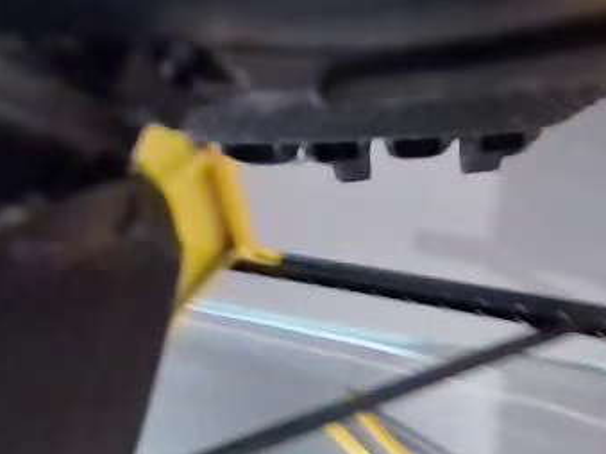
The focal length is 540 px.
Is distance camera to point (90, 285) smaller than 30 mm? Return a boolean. false
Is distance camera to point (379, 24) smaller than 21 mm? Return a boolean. false
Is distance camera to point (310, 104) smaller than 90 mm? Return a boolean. true
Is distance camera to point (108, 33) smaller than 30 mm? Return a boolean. false
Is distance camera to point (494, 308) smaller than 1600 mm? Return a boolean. true
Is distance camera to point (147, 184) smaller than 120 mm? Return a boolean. true
